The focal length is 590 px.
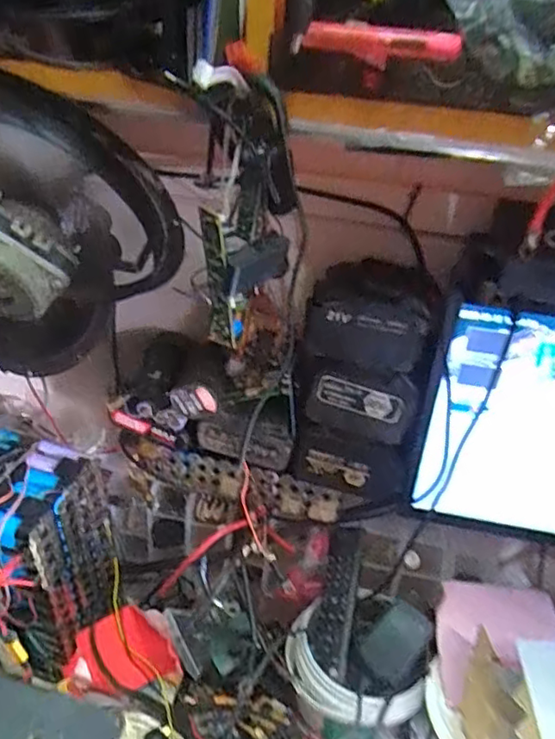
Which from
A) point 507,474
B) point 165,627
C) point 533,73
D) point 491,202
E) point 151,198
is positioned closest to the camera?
point 533,73

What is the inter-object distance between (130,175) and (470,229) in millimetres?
316

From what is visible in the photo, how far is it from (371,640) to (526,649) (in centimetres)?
14.8

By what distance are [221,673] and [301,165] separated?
56.9 cm

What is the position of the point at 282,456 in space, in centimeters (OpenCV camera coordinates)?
(0.5, 9.7, 65.4)

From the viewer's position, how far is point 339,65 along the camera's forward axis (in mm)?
341

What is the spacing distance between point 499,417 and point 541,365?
0.068 m

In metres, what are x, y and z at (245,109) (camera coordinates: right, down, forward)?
(-0.020, -0.159, 0.361)

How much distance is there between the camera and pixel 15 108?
0.421m

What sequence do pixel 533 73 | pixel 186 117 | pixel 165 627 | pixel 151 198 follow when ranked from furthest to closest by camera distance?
pixel 165 627 > pixel 151 198 > pixel 186 117 > pixel 533 73

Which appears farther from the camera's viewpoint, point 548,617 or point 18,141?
point 548,617

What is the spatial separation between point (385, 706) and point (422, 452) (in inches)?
9.84

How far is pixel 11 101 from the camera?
16.57 inches

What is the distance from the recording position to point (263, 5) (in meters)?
0.363

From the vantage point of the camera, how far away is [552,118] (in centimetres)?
32.4

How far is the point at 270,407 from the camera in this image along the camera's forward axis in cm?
64.7

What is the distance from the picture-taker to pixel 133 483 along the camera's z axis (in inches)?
29.42

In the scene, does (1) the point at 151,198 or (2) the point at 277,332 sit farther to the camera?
(2) the point at 277,332

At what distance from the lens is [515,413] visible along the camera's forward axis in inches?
22.73

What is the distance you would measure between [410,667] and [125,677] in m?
0.333

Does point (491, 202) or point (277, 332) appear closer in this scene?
point (491, 202)

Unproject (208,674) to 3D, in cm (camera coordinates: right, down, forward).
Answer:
(-8.1, 36.1, 69.6)

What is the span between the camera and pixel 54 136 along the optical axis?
0.423 m
